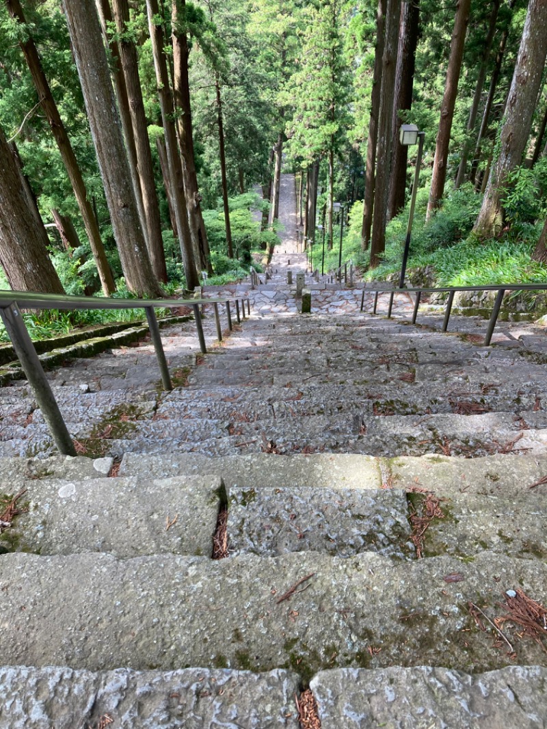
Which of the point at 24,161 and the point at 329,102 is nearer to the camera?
the point at 24,161

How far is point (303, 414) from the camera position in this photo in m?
2.79

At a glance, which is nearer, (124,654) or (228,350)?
(124,654)

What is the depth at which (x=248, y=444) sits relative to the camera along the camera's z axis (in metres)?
2.30

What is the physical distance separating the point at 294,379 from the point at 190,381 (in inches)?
40.4

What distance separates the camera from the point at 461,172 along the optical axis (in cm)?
1692

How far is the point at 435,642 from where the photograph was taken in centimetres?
105

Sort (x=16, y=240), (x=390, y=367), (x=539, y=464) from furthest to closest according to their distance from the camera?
(x=16, y=240) → (x=390, y=367) → (x=539, y=464)

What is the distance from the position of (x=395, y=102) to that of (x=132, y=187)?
417 inches

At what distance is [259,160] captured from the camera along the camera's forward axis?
2675 cm

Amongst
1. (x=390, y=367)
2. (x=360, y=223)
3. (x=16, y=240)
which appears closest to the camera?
(x=390, y=367)

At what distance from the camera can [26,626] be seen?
3.61 feet

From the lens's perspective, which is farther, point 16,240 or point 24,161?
point 24,161

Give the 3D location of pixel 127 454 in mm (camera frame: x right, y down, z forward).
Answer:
(-773, 476, 2025)

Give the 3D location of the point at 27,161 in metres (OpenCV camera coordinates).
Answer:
(-7.28, -6.02, 11.34)

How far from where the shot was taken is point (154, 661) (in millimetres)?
1017

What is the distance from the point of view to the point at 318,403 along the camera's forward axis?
284 centimetres

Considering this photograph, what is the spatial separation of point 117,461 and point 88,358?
3.02 meters

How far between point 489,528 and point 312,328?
6.53 metres

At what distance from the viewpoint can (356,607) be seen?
3.72 ft

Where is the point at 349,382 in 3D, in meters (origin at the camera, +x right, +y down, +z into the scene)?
(0.67, 0.16, 3.37)

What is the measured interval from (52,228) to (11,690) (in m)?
21.5

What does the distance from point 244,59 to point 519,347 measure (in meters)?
23.1
